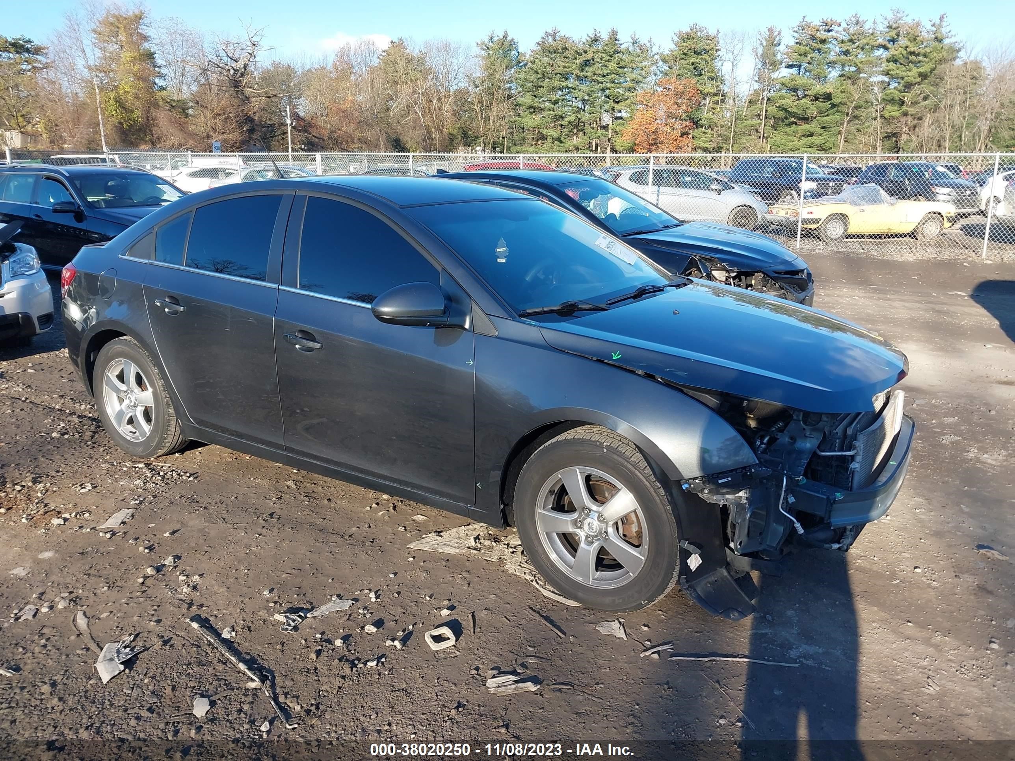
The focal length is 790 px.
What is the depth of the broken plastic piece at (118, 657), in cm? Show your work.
Edges: (95, 666), (137, 634)
Real size ≈ 20.7 cm
Size in the image = sqrt((137 - 95)^2 + (666 - 634)^2) = 53 px
Distance = focal length * real size / size in the image = 790 * 20.7 / 53 = 308.5 cm
